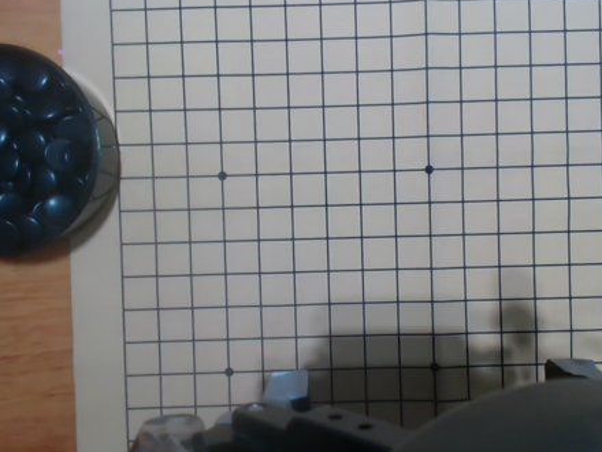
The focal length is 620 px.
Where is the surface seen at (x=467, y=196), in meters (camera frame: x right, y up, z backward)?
(0.114, 0.020, -0.422)

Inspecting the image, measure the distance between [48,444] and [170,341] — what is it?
11.1 centimetres

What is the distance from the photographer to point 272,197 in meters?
0.43

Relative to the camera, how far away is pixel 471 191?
0.42 meters

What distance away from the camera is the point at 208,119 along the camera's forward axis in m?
0.43

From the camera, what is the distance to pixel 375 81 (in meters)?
0.42

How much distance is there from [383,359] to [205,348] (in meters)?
0.12

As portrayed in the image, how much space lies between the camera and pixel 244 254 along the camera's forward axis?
16.83 inches

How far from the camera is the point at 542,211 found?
1.381ft

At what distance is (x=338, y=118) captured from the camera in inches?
16.69

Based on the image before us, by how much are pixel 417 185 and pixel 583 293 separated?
0.14m

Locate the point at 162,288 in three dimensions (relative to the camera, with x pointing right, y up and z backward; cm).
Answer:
(-9.6, -4.3, -43.0)

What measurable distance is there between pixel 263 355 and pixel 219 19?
23.1 centimetres

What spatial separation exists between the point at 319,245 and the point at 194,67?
148 mm

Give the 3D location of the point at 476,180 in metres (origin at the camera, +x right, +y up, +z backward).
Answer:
(0.120, 0.031, -0.422)

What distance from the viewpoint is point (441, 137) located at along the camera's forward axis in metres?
0.42

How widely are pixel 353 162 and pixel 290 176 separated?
0.145 ft

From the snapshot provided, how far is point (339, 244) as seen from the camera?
425 millimetres
